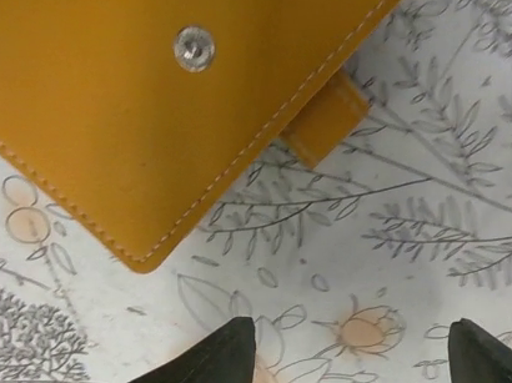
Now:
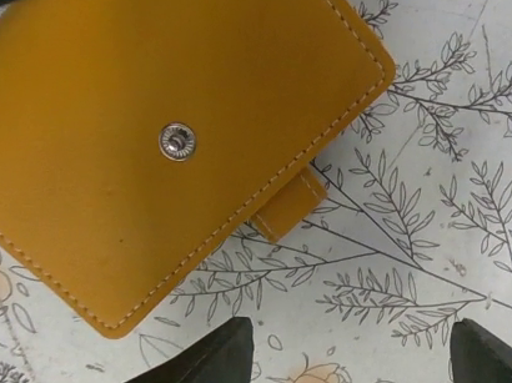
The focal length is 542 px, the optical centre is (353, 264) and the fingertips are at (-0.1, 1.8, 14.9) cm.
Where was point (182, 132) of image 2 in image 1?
[198, 37]
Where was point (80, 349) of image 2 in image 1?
[120, 291]
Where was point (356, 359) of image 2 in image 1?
[409, 302]
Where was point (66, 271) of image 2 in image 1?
[90, 200]
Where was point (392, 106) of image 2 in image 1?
[442, 4]
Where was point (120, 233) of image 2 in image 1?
[141, 157]
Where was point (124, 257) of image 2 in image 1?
[147, 183]
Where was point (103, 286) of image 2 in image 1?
[128, 215]
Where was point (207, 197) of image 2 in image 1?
[231, 112]
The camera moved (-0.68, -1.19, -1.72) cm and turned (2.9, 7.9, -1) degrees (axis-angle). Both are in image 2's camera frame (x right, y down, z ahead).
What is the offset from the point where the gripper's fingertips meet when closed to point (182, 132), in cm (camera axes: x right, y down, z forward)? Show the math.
Match in image 1: (198, 37)
Lens distortion: small
Corrected for the turn = (198, 37) rotated by (-2.9, -7.9, 1) degrees = (121, 55)
Disparity in y = 55 - 132 = -77 px
Pixels from centre = 55 - 264 = -209 px
Depth = (focal length * move down - pixels from centre * move ahead) / disparity = (542 * (-1.19) - (-209) * (-1.72)) / (-77) = (-644.98 - 359.48) / (-77) = -1004.46 / (-77) = 13.0 cm
Right of the camera = (x - centre x) * depth / focal length = (182 - 353) * 13.0 / 542 = -4.1 cm
Down from the camera = (y - centre y) * depth / focal length = (132 - 264) * 13.0 / 542 = -3.2 cm
From the fingertips = (right, down, depth) - fingertips = (-4.1, -3.2, 13.0) - (-0.1, 1.8, 14.9) = (-4.0, -5.0, -1.9) cm
Between the fingers? no
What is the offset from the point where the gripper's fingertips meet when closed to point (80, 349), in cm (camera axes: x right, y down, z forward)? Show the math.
Match in image 1: (120, 291)
Lens distortion: small
Corrected for the turn = (120, 291) rotated by (-2.9, -7.9, 1) degrees = (23, 317)
Disparity in x = 23 - 80 = -57 px
Pixels from centre = 23 - 353 = -330 px
Depth = (focal length * move right - pixels from centre * move ahead) / disparity = (542 * (-0.68) - (-330) * (-1.72)) / (-57) = (-368.56 - 567.6) / (-57) = -936.16 / (-57) = 16.4 cm
Right of the camera = (x - centre x) * depth / focal length = (80 - 353) * 16.4 / 542 = -8.3 cm
Down from the camera = (y - centre y) * depth / focal length = (349 - 264) * 16.4 / 542 = 2.6 cm
From the fingertips = (right, down, depth) - fingertips = (-8.3, 2.6, 16.4) - (-0.1, 1.8, 14.9) = (-8.2, 0.8, 1.5) cm
Between the fingers? no
